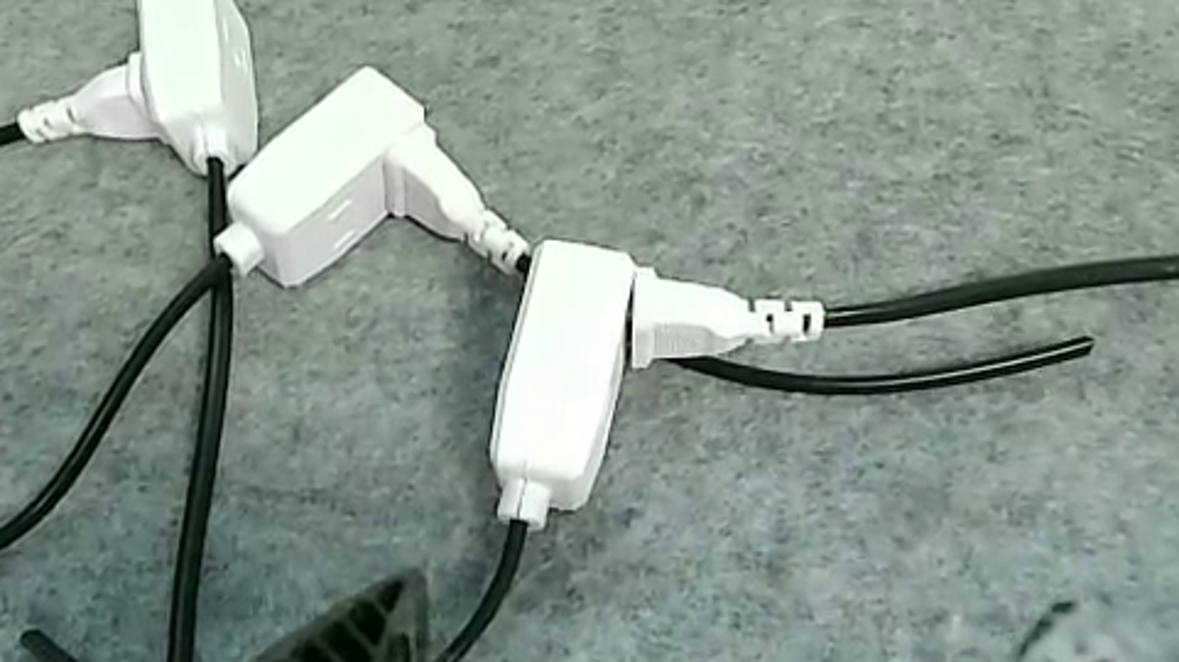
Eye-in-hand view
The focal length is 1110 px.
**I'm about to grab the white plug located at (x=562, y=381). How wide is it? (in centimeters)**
2 centimeters

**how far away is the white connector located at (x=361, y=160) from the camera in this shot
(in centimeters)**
25 centimeters

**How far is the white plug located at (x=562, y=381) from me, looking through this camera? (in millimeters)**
206 millimeters

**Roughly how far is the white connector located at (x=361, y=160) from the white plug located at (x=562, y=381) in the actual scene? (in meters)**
0.08 meters

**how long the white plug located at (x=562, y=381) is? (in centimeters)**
6 centimeters

